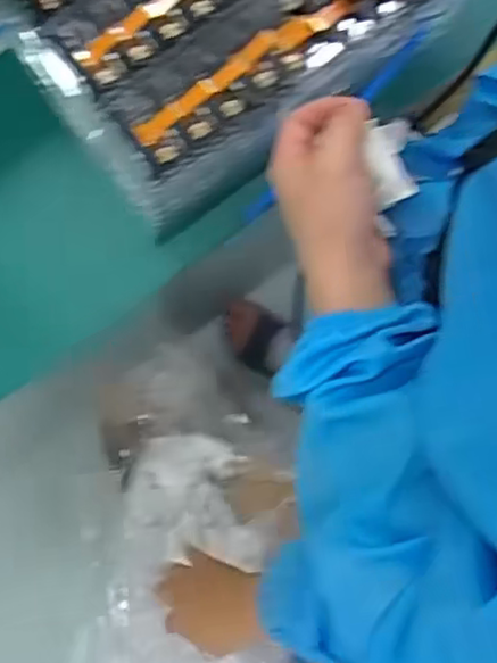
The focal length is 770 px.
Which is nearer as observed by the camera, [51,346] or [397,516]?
[397,516]

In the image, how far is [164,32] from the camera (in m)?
0.630

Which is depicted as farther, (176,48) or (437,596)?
(176,48)

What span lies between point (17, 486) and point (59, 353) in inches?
41.36

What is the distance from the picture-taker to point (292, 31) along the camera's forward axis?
24.74 inches

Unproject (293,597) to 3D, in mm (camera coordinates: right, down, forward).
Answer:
(38, 230, 735)

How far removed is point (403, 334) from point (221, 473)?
59.3 centimetres

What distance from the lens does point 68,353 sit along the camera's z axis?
0.816 metres

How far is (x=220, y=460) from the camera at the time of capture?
104.7cm

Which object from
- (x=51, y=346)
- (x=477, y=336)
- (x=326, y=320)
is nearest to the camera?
(x=477, y=336)

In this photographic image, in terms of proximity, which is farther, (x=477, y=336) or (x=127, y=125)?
(x=127, y=125)

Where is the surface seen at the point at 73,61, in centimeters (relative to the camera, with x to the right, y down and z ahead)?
(-14.8, -22.8, 62.4)

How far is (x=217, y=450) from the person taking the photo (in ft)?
3.439

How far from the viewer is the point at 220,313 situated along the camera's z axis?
1.544 meters

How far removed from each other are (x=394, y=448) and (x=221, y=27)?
0.382 meters

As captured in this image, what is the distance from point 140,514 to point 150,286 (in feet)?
1.352

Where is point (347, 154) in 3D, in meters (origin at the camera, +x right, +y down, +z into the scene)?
(0.065, -0.117, 0.503)

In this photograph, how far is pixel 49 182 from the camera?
0.741 m

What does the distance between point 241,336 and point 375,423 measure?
43.63 inches

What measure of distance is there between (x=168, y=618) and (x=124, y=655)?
0.057m

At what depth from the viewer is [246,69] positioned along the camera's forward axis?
0.628 meters

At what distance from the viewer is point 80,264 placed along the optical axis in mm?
785

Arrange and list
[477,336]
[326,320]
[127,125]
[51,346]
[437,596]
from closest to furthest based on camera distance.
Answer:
[477,336] → [437,596] → [326,320] → [127,125] → [51,346]
